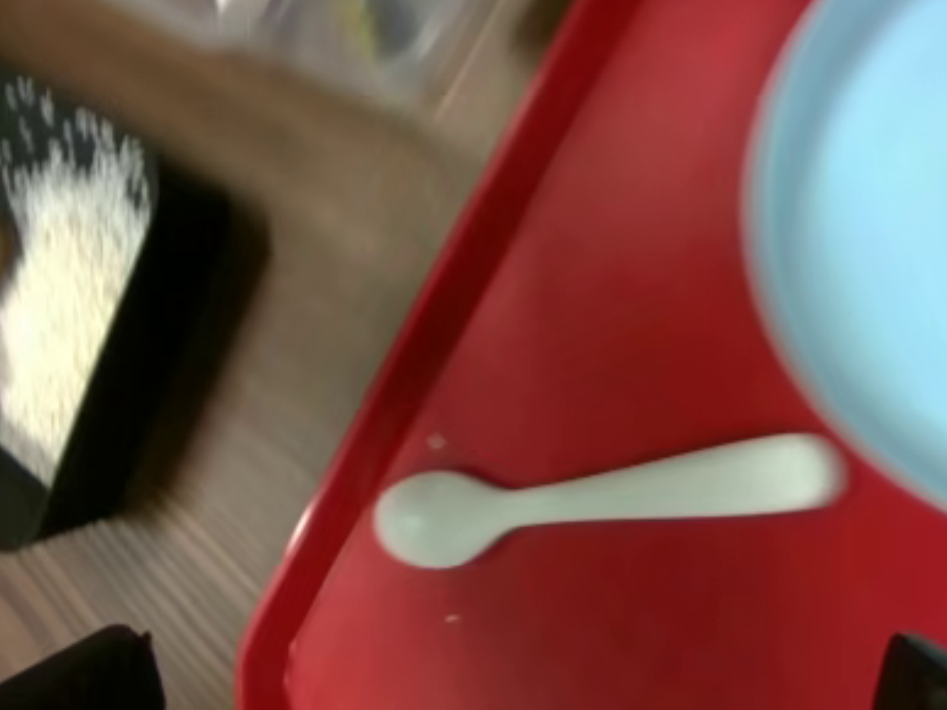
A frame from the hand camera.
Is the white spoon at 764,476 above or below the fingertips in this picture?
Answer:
above
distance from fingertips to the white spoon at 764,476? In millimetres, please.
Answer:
156
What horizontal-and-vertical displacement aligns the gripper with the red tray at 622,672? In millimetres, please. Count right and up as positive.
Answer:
[36, -121]
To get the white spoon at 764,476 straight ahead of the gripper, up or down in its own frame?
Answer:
down
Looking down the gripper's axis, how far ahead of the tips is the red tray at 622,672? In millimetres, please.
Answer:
121
